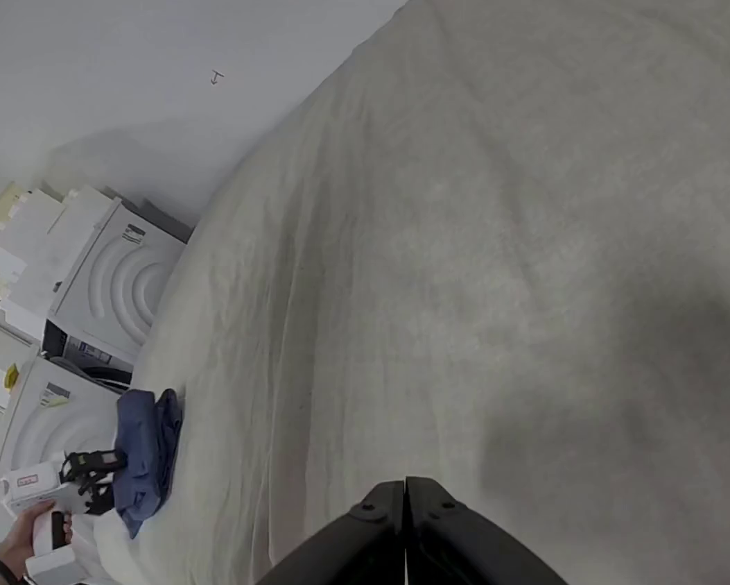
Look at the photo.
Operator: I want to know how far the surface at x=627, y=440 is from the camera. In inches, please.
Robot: I'd say 4 in.
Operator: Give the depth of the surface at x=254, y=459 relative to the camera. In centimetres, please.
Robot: Roughly 29 cm from the viewpoint.
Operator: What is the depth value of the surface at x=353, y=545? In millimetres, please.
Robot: I'd say 70 mm.
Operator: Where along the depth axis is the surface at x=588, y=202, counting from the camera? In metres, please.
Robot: About 0.17 m.
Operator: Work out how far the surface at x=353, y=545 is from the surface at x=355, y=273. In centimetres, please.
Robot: The distance is about 24 cm.
